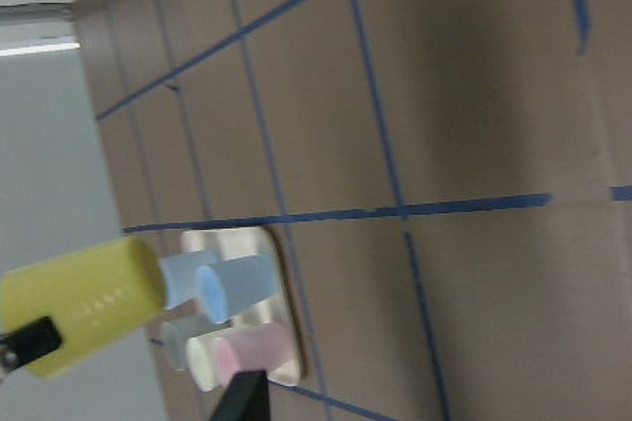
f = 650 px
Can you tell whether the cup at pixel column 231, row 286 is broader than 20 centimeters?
No
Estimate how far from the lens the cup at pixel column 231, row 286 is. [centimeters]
80.5
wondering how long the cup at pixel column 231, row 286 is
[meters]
0.107
